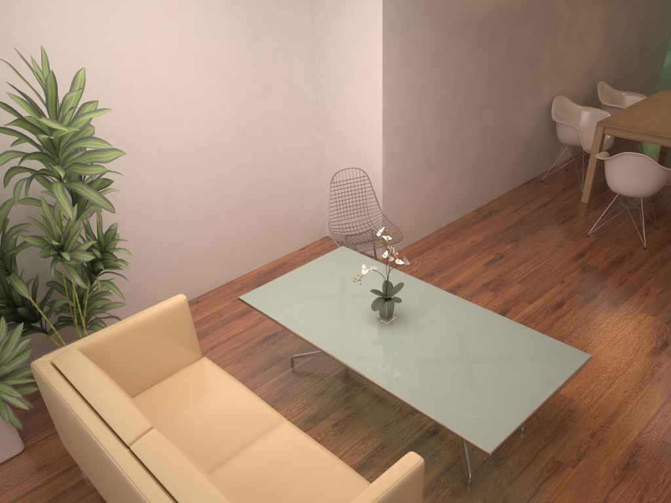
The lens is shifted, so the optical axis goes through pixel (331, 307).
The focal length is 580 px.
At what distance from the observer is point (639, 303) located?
4.38 meters

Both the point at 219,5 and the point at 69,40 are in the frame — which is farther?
the point at 219,5

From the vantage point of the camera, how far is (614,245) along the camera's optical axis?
16.9 ft

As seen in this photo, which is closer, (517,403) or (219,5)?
(517,403)

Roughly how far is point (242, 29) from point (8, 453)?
3186 millimetres

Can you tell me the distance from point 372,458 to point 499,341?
3.15 feet

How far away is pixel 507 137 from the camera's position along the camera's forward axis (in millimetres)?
5818

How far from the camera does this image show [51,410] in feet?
9.61

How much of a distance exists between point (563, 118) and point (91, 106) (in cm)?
505

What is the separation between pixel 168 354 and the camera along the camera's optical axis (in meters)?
3.27

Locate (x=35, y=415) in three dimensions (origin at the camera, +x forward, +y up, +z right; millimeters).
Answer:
(3668, -685, -1875)

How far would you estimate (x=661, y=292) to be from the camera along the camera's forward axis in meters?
4.49

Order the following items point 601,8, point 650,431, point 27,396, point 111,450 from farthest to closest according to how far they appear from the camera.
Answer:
point 601,8, point 27,396, point 650,431, point 111,450

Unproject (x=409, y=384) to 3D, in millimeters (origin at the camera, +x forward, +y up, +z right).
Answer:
(2907, -388, 395)

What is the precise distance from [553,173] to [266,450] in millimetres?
5292

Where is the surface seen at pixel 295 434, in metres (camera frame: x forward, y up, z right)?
(2.86, -0.63, -0.18)

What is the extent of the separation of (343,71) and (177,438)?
10.2 ft

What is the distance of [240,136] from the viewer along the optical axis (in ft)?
14.7

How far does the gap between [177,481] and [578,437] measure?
2.30 metres

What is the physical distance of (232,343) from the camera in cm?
420

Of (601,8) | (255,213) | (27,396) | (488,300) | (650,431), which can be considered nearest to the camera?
(650,431)

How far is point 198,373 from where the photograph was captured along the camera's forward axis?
328cm

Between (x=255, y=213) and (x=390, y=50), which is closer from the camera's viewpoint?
(x=390, y=50)
